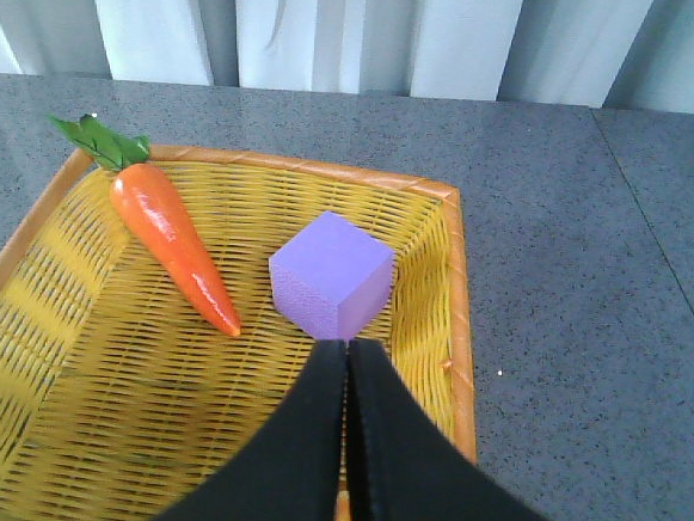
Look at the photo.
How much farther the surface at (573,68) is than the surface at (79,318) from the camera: 209 mm.
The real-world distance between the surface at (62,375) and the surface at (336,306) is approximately 182 mm.
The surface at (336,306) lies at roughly 363 mm from the camera.
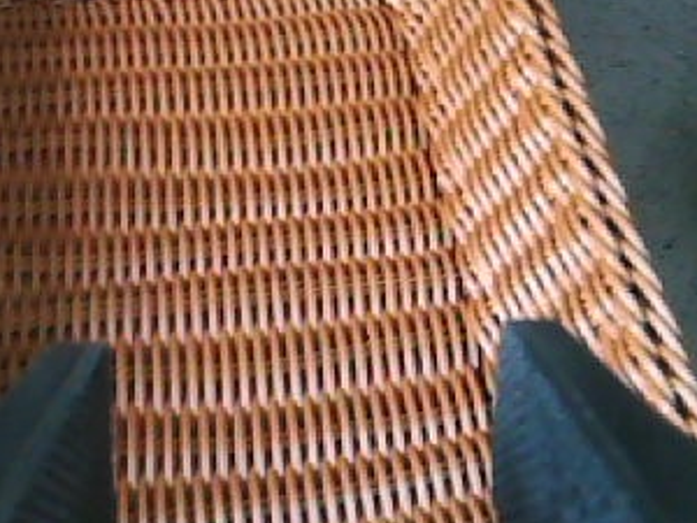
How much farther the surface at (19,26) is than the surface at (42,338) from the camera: 65 mm.
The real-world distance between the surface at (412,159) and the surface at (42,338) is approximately 139 mm.
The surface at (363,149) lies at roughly 405 mm from the camera.
